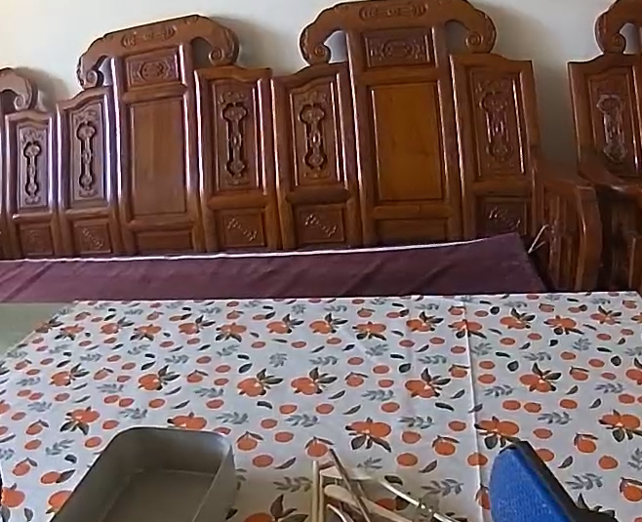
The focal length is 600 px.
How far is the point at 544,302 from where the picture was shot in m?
0.881

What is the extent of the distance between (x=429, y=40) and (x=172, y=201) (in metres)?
0.852

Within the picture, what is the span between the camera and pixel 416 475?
544 mm

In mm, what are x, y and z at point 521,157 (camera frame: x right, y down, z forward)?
(526, -269, 1494)

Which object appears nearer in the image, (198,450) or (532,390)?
(198,450)

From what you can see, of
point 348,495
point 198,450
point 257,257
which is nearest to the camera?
point 348,495

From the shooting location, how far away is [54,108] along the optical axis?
5.733ft

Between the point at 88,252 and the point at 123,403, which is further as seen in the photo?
the point at 88,252

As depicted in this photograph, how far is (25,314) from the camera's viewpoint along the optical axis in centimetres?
101.8

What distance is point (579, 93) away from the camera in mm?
1452

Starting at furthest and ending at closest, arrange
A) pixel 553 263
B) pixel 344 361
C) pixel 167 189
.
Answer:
1. pixel 167 189
2. pixel 553 263
3. pixel 344 361

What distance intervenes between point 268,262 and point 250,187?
9.86 inches

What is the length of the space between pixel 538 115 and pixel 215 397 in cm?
118.3

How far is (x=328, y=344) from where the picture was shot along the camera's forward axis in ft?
2.701

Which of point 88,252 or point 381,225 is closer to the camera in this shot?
point 381,225

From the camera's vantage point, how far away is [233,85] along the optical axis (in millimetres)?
1625

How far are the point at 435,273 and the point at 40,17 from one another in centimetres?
148.0

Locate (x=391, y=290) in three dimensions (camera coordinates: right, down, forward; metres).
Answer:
(0.150, 0.061, 1.265)

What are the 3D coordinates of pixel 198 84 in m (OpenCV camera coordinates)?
(-0.340, -0.506, 1.639)

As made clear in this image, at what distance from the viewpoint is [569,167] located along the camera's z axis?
4.586 feet

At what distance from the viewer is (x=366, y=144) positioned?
61.83 inches

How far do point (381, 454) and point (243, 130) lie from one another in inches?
48.10

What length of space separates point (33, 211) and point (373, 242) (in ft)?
3.583
